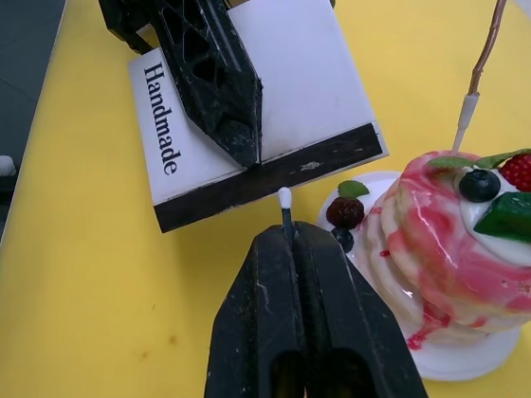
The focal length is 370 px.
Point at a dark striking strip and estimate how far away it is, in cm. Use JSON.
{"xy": [357, 145], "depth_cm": 12.0}
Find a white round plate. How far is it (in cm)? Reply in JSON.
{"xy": [442, 363], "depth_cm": 17.8}
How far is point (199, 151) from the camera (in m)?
0.13
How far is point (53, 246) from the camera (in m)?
0.18
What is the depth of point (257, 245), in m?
0.08
